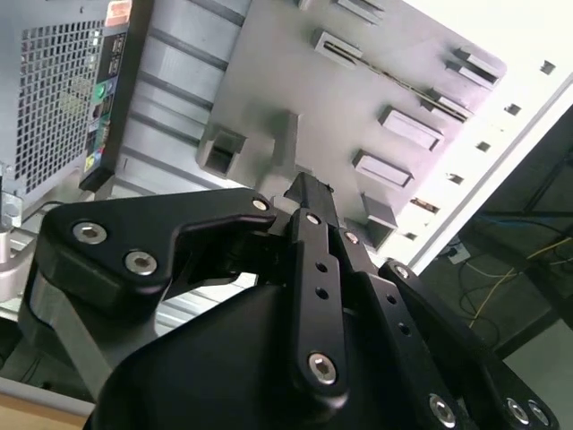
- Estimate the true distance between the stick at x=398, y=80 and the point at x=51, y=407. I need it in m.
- Approximately 1.111 meters.
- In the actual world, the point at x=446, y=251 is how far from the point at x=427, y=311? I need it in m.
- They're about 1.414 meters apart.
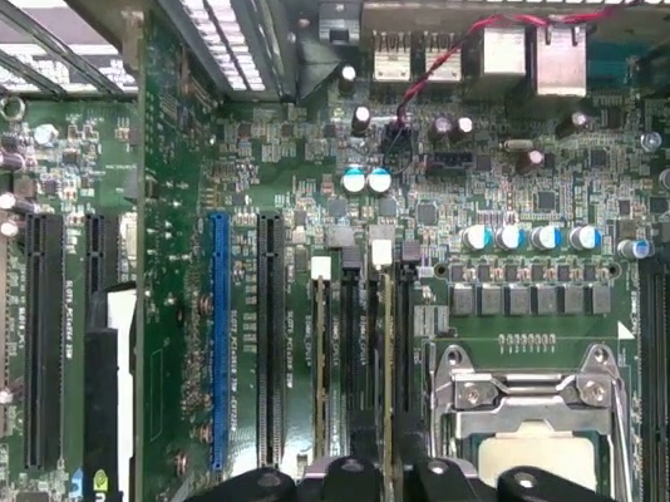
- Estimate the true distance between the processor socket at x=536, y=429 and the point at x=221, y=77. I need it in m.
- Approximately 0.165 meters.
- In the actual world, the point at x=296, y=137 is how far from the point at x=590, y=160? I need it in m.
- They're about 0.113 meters apart.
